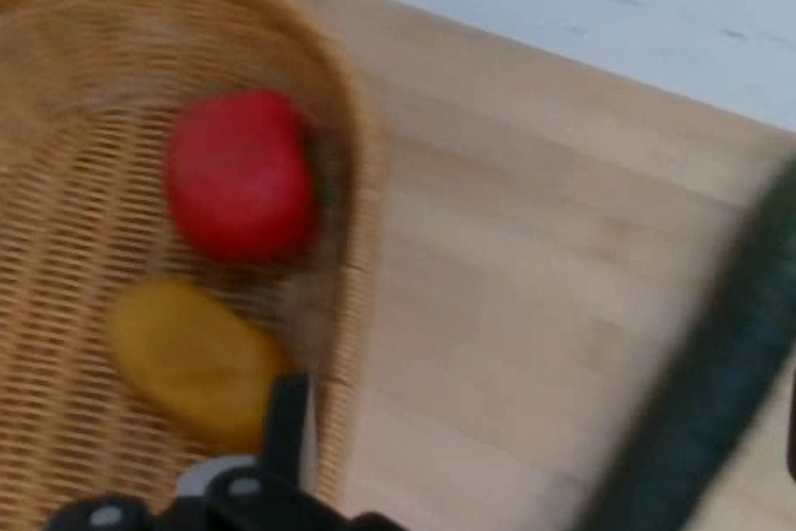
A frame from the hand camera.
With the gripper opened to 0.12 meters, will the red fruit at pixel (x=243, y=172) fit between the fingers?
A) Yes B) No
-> A)
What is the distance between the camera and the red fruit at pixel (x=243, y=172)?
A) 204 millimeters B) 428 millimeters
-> B)
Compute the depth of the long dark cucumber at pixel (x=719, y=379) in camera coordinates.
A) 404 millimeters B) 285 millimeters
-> A)
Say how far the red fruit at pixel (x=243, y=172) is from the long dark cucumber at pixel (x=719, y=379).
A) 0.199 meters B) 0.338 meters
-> A)
